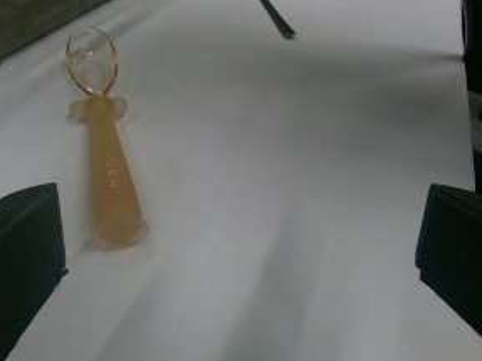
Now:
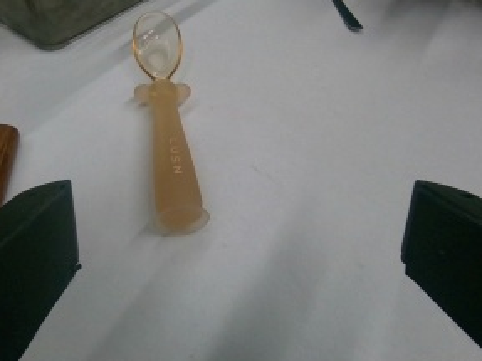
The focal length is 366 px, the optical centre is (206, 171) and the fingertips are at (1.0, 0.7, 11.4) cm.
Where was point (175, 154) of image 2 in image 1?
[111, 167]
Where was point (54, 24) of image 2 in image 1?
out of view
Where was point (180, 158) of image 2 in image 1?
[116, 171]
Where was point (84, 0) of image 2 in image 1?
[14, 20]
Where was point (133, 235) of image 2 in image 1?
[74, 253]
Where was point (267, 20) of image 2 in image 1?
[204, 32]
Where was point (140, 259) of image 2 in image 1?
[83, 276]
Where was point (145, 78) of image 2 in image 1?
[81, 94]
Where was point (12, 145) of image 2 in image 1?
out of view
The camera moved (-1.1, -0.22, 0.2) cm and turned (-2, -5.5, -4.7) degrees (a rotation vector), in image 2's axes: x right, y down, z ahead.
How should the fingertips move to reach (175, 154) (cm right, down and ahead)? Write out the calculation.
Match in image 1: (111, 167)
Lens distortion: small
Without the rotation = (111, 167) rotated by (2, 5.5, 4.7) degrees = (149, 148)
Parallax in x = 149 − 175 = -26 px
Pixels from centre = 149 − 206 = -57 px
Depth = (focal length × move right − pixels from centre × move ahead) ÷ parallax = (366 × (-1.1) − (-57) × 0.2) ÷ (-26) = (-402.6 − (-11.4)) ÷ (-26) = -391.2 ÷ (-26) = 15.0 cm
Right of the camera = (x − centre x) × depth ÷ focal length = (175 − 206) × 15.0 ÷ 366 = -1.3 cm
Down from the camera = (y − centre y) × depth ÷ focal length = (154 − 171) × 15.0 ÷ 366 = -0.7 cm
From the fingertips = (right, down, depth) − fingertips = (-1.3, -0.7, 15.0) − (1.0, 0.7, 11.4) = (-2.3, -1.4, 3.6) cm
If I closed now, would that point be between the fingertips? no
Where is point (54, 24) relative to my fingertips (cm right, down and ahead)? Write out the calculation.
Match in image 1: out of view, so can't triangulate
Depth by eye ≈ 19.1 cm
Right of the camera = (x − centre x) × depth ÷ focal length = (54 − 206) × 19.1 ÷ 366 = -7.9 cm
Down from the camera = (y − centre y) × depth ÷ focal length = (24 − 171) × 19.1 ÷ 366 = -7.7 cm
From the fingertips = (right, down, depth) − fingertips = (-7.9, -7.7, 19.1) − (1.0, 0.7, 11.4) = (-8.9, -8.4, 7.7) cm
If I closed now, would that point be between the fingertips? no
